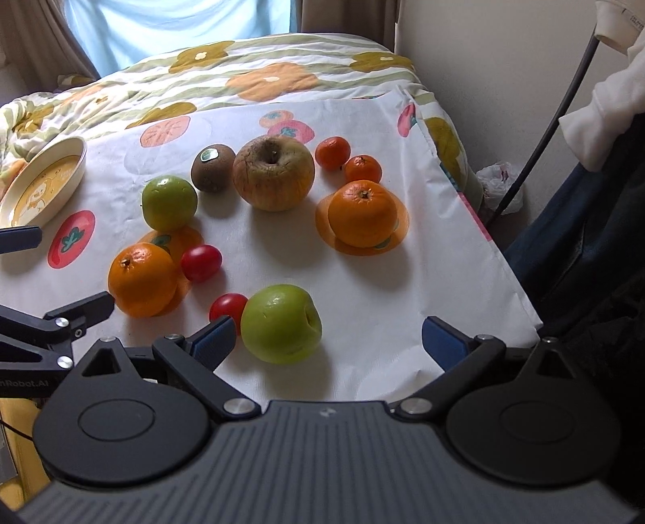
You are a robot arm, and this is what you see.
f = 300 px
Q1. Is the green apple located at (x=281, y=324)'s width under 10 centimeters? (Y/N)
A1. Y

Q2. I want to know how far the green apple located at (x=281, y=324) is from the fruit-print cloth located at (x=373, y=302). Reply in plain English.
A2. Close to 8.7 centimeters.

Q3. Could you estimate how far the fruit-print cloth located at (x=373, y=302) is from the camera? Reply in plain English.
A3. It's about 23.2 centimeters away.

